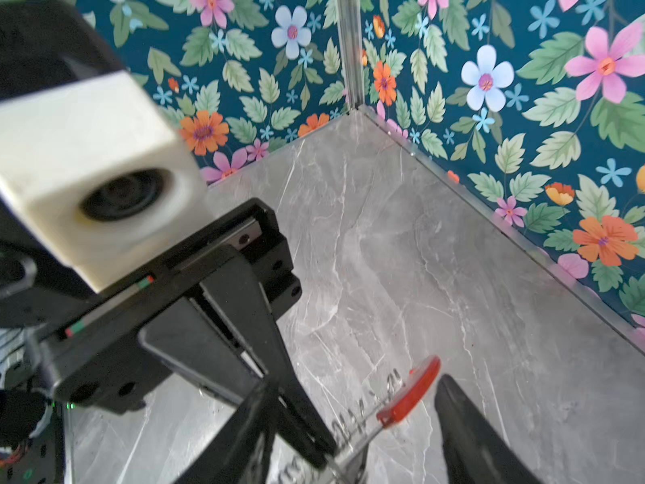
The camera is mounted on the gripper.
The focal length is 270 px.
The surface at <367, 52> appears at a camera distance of 602 mm.
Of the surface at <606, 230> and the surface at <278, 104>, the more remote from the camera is the surface at <278, 104>.
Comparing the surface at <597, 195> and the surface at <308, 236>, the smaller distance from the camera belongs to the surface at <597, 195>.
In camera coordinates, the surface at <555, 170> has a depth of 351 mm.
